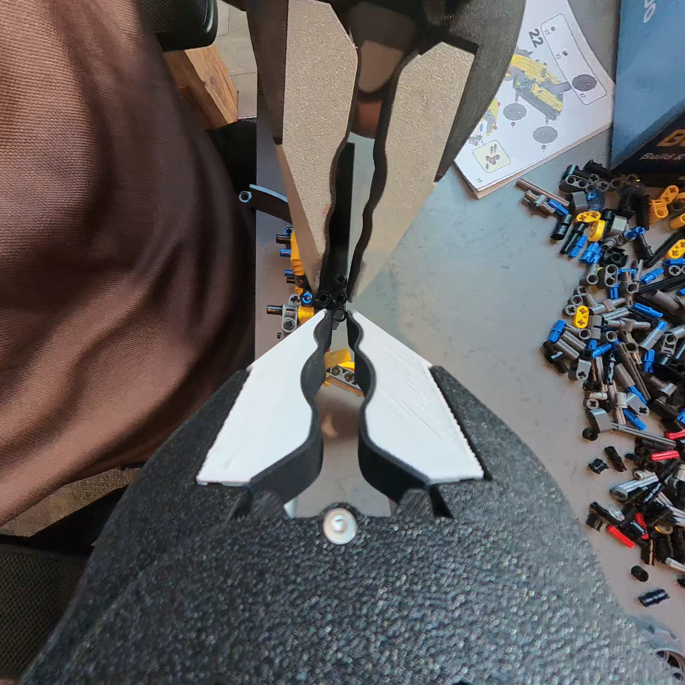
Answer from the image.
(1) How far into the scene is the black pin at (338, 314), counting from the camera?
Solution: about 5.7 inches
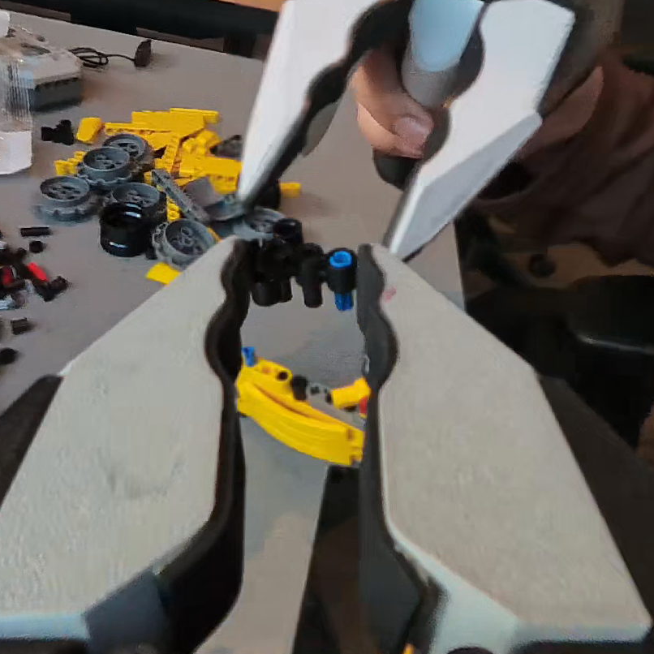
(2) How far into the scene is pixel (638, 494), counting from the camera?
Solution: about 3.1 inches
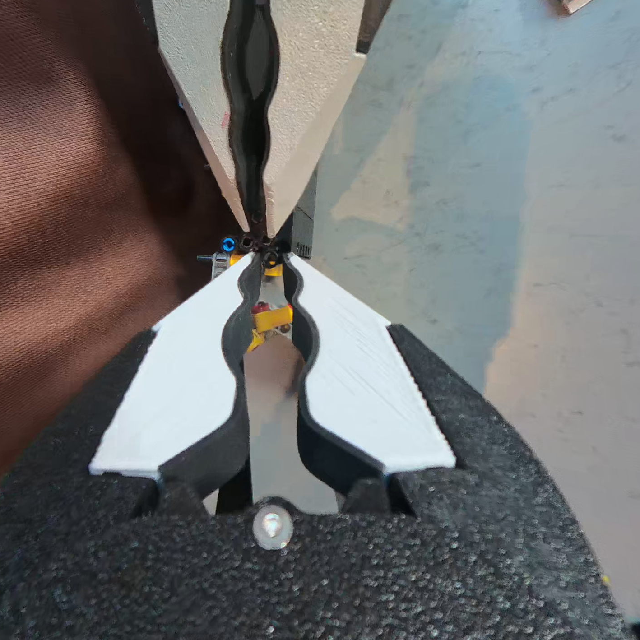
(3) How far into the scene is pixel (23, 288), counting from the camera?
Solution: about 4.8 inches
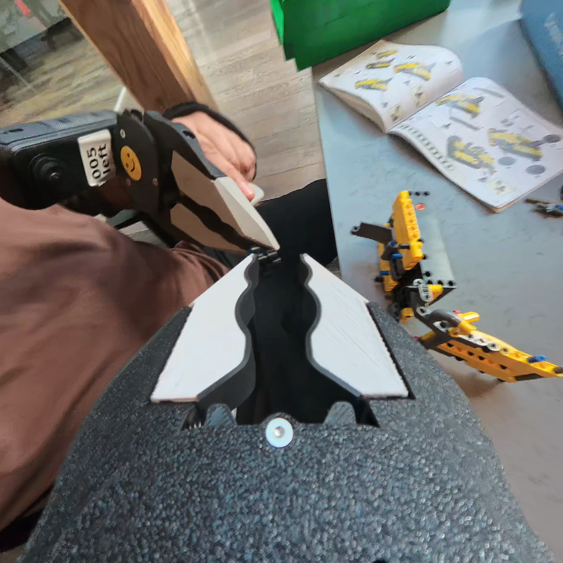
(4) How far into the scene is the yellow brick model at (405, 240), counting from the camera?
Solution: about 8.2 inches
